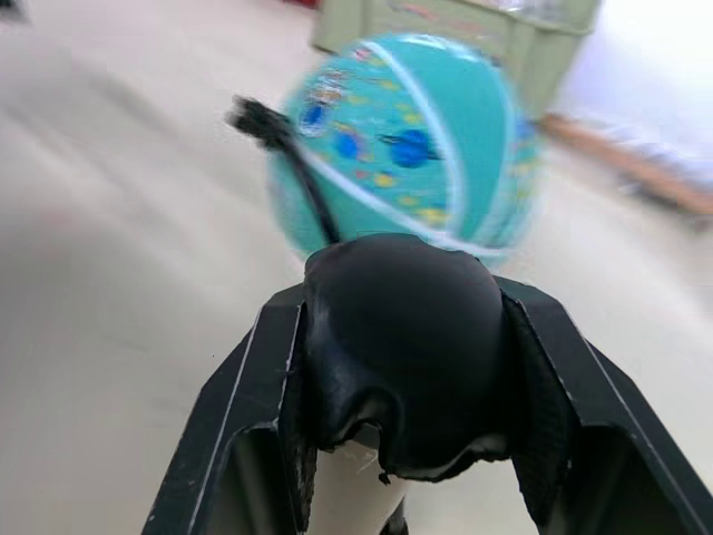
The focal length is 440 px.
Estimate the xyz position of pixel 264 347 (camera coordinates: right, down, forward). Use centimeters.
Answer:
(-1.4, 1.3, 6.5)

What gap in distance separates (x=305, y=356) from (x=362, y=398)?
12mm

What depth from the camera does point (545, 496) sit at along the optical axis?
0.062 m

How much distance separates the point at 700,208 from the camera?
0.445 metres

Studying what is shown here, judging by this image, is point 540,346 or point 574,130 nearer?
point 540,346

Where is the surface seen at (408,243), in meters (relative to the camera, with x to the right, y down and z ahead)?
(0.009, -0.004, 0.076)

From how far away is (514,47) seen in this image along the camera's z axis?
0.468m

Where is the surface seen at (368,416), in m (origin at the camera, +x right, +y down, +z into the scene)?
(0.002, 0.022, 0.062)

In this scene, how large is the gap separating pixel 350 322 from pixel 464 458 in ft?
0.083

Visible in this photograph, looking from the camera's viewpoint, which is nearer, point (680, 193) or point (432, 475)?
point (432, 475)

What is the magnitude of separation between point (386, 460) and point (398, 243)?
0.114ft

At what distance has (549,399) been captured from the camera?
0.060 metres

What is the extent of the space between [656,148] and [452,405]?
1.924 feet

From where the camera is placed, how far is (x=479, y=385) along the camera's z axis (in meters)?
0.063

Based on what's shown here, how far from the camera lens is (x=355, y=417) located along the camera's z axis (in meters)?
0.062

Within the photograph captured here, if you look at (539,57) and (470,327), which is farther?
(539,57)

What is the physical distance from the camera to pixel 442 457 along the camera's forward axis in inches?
2.34

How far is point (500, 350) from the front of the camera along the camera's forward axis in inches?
2.62

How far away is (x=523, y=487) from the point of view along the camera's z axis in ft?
0.226

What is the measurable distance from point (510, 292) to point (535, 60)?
1.566 ft
